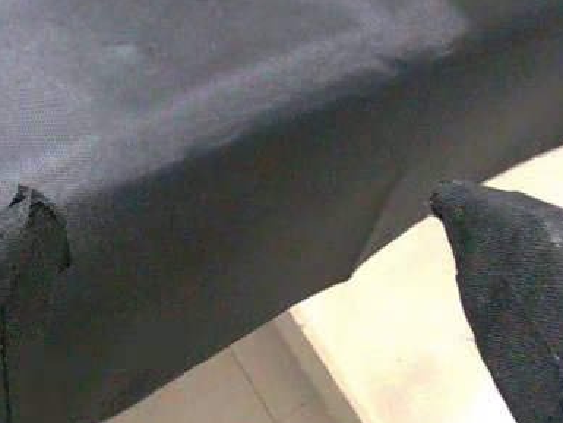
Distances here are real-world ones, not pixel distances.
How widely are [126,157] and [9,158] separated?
30mm

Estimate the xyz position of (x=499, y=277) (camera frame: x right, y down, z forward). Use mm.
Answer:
(31, 9, 92)

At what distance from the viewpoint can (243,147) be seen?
17.1cm

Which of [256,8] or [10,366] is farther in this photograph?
[256,8]

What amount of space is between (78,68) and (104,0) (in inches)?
1.21

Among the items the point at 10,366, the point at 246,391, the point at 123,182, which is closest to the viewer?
the point at 10,366

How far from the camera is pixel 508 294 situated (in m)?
0.09

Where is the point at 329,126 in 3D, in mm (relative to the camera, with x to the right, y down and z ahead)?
(15, -27, 190)

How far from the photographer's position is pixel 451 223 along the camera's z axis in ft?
0.35

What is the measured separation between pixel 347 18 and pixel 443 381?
0.50 metres

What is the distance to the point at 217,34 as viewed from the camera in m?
0.18

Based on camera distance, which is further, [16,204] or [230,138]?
[230,138]

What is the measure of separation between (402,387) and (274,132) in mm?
586

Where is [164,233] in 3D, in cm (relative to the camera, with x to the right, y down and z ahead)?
(-3.3, 0.6, 16.9)

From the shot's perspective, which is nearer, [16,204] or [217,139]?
[16,204]

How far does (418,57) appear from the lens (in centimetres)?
20.1

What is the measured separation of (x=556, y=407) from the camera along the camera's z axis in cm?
8.0

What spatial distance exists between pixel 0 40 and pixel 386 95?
0.12 meters

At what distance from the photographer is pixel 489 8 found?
0.723ft

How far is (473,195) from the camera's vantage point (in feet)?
0.34

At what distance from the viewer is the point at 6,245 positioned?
79 millimetres

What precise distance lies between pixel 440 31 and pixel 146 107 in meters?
0.11

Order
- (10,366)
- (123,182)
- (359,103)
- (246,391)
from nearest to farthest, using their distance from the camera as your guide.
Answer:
(10,366)
(123,182)
(359,103)
(246,391)
